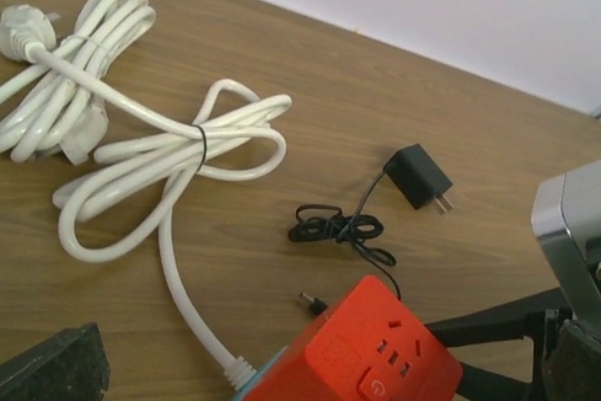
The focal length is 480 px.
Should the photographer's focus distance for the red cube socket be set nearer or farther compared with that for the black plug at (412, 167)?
nearer
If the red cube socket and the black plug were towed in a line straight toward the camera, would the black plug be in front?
no
